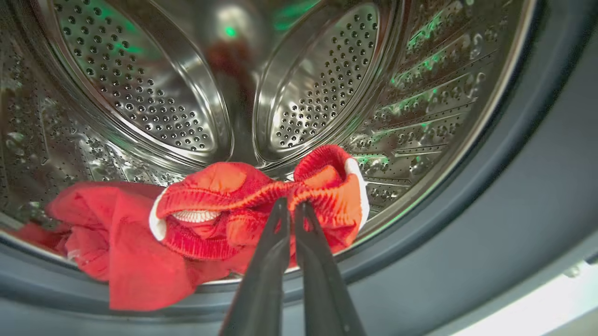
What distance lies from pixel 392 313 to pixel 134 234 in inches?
6.69

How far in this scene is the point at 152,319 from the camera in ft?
0.493

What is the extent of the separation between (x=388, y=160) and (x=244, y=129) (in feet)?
0.822

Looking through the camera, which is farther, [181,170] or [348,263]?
[181,170]

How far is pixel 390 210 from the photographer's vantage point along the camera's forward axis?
0.194 m

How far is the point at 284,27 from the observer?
309 mm

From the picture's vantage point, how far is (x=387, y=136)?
14.00 inches

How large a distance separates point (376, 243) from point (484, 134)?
0.111 meters

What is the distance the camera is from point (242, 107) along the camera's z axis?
0.386 meters

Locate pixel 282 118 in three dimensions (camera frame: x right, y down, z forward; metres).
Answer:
(-0.029, -0.081, 0.413)

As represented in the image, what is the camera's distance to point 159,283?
13.4 cm

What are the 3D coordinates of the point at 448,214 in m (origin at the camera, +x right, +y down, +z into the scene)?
(0.106, 0.037, 0.159)

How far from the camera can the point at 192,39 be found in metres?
0.318

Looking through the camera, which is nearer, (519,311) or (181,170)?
(519,311)

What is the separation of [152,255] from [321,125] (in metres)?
0.352

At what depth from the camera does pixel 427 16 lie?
0.287 meters

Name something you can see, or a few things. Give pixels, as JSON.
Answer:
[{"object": "steel drum", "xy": [139, 93]}, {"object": "red clothes", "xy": [210, 209]}, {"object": "grey rubber ring", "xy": [514, 209]}]

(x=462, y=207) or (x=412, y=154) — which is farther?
(x=412, y=154)
